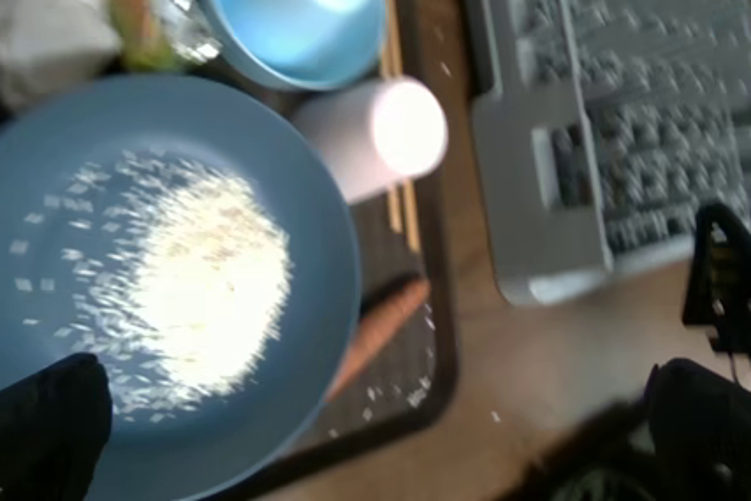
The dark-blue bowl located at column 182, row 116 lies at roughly 31.2 cm from the camera.
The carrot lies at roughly 37.4 cm from the camera.
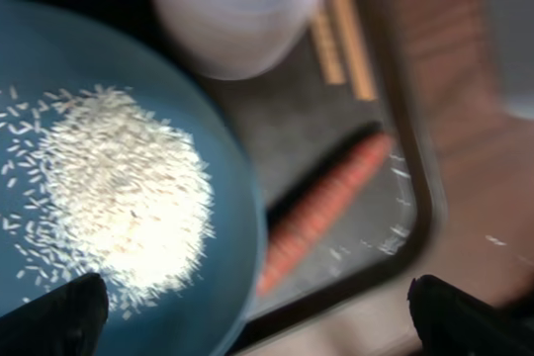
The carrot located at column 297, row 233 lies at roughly 18.4 cm from the camera.
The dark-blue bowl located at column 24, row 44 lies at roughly 15.3 cm from the camera.
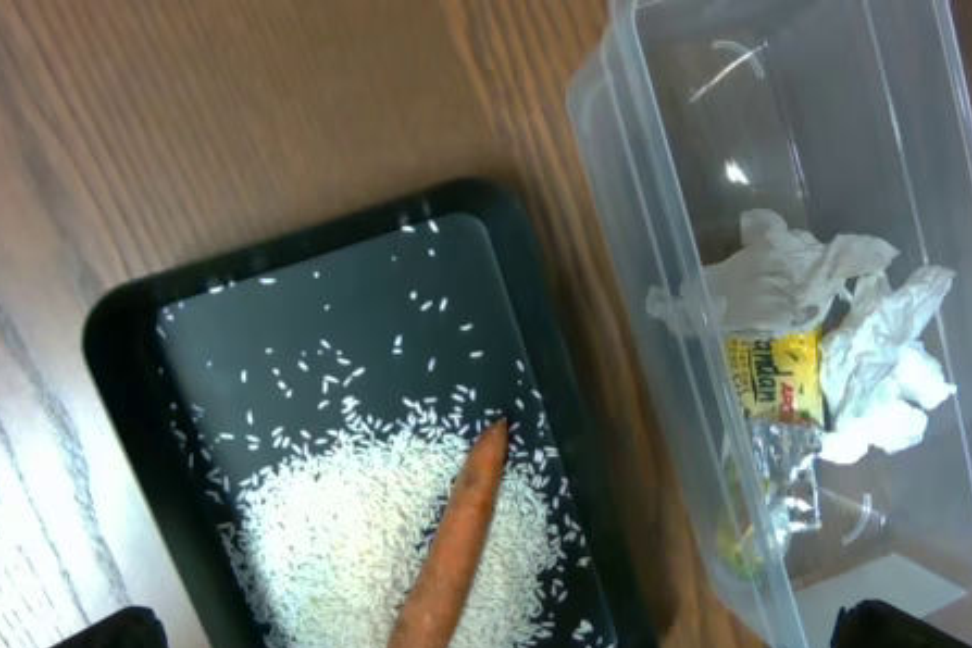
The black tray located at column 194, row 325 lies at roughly 31.7 cm from the camera.
